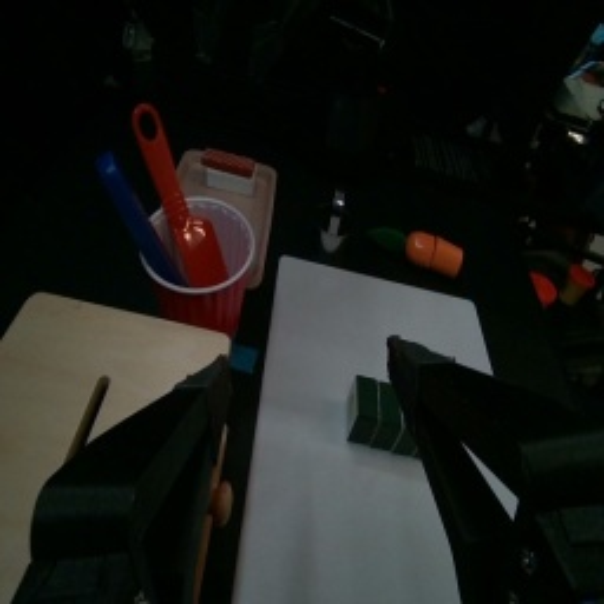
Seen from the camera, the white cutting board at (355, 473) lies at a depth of 34.2 cm.
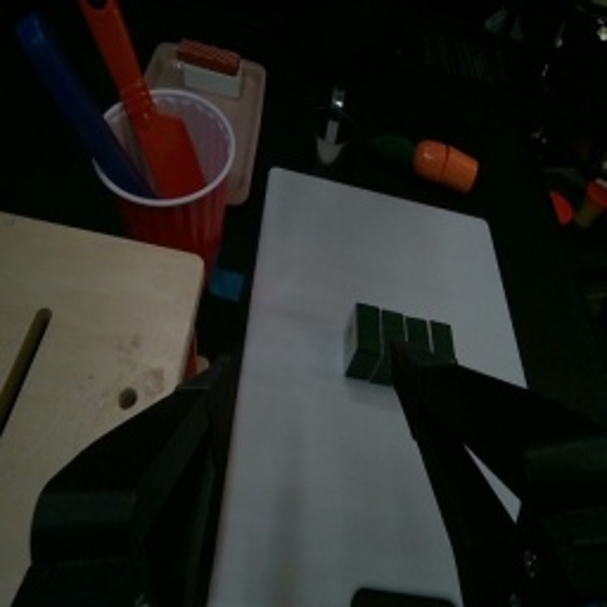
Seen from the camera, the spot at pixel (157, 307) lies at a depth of 20.4 cm.
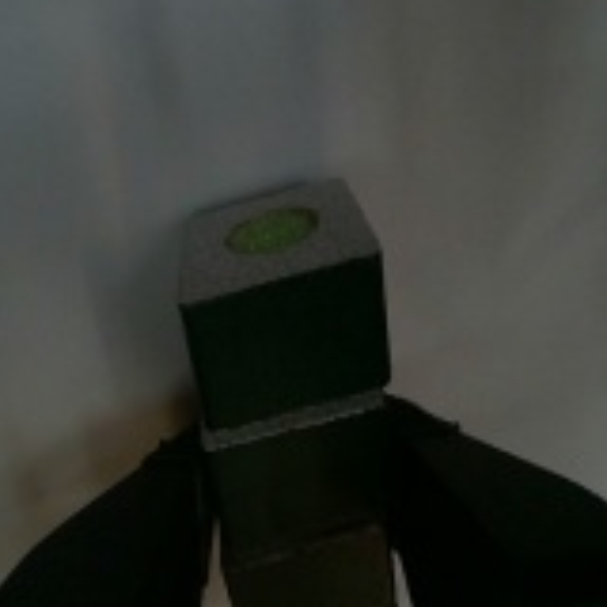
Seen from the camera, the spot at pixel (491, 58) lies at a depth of 15.3 cm.
